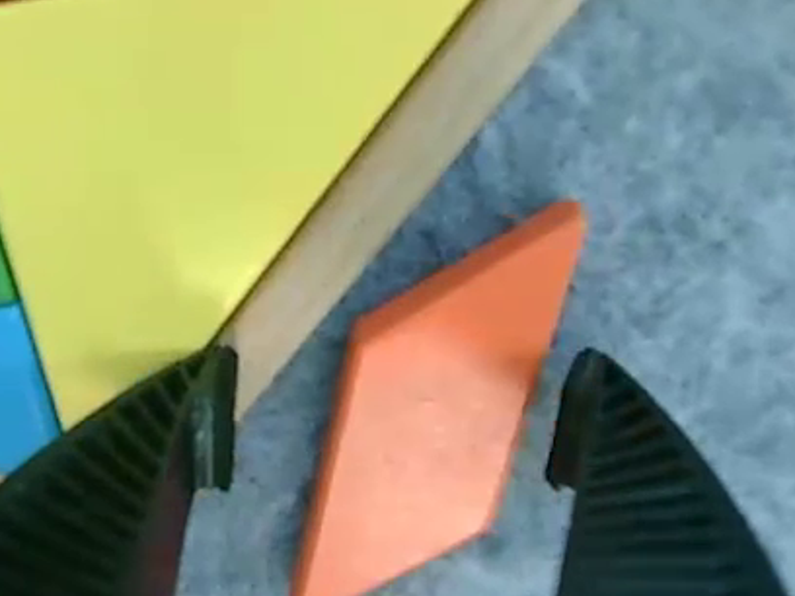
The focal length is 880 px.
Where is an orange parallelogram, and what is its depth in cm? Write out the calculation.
Location: (439, 408)
Endpoints: (340, 382), (517, 439)
Apparent size = √((517 − 340)² + (439 − 382)²) = 186 px
Physical size ≈ 2.6 cm
Distance = focal length × physical size / apparent size = 880 × 2.6 / 186 = 12.3 cm
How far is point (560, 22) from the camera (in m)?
0.098
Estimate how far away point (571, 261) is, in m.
0.108
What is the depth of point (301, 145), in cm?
10.5
